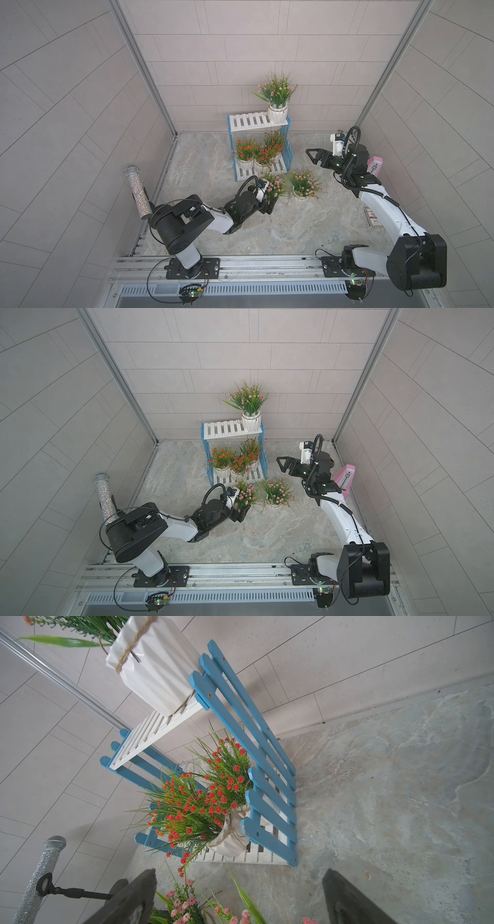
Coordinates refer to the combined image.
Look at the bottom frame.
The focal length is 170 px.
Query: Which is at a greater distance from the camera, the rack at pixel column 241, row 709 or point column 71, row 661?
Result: point column 71, row 661
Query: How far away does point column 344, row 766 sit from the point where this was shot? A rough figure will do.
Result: 14 inches
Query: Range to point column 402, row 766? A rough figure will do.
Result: 11 inches
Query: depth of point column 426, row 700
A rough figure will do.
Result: 13 inches
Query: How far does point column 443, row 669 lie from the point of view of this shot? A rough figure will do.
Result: 12 inches
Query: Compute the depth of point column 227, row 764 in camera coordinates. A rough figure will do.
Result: 12 inches
